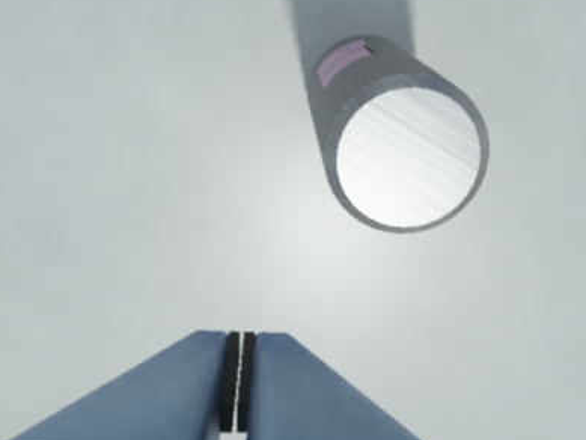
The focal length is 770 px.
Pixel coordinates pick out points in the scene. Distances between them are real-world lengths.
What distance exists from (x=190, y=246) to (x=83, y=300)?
0.065 metres

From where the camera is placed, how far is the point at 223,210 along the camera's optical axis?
0.389 m

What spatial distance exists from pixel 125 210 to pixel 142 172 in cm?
2.2

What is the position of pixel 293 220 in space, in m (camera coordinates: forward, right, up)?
(0.391, 0.000, 0.000)

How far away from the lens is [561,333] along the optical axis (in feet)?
1.363

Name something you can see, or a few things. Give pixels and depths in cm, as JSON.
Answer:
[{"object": "can", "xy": [395, 136], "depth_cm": 24.2}]

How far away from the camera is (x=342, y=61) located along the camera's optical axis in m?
0.304

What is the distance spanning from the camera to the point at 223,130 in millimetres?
375

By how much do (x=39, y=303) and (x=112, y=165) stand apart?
8.6 centimetres

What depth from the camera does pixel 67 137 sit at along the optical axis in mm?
375

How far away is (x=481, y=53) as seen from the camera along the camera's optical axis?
0.367 m

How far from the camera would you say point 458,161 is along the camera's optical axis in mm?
245

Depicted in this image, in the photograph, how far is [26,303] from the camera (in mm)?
402

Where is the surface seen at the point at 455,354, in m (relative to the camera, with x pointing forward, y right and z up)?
(0.418, 0.087, -0.072)
